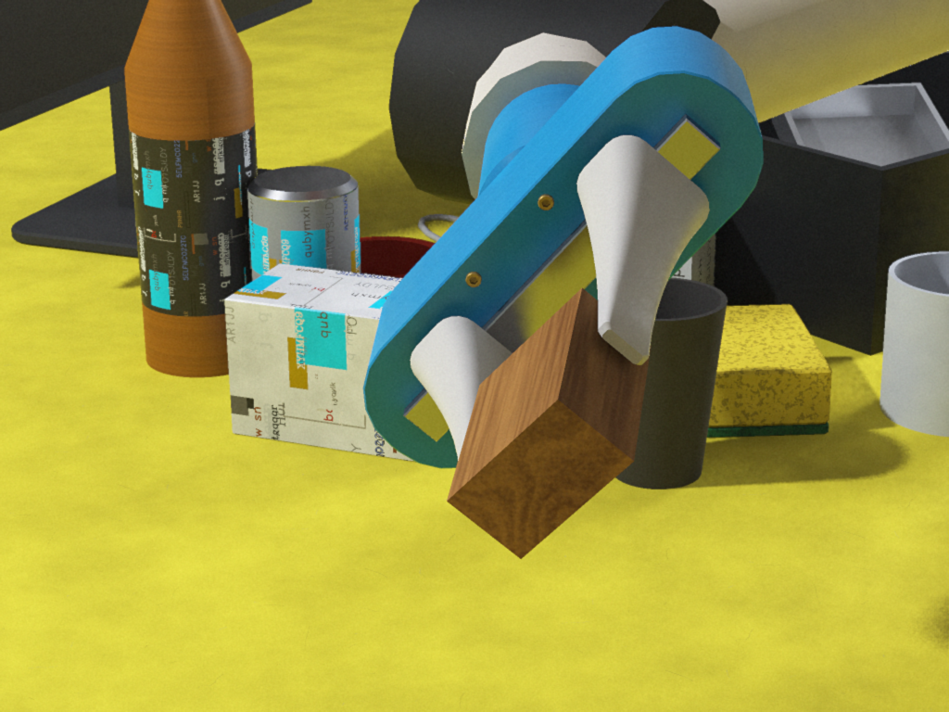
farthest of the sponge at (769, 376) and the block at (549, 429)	sponge
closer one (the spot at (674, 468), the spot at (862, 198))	spot at (674, 468)
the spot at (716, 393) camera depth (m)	1.11
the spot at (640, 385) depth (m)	0.52
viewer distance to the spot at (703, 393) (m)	1.04
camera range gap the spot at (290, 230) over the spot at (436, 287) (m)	0.55
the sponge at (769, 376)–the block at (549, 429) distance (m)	0.64
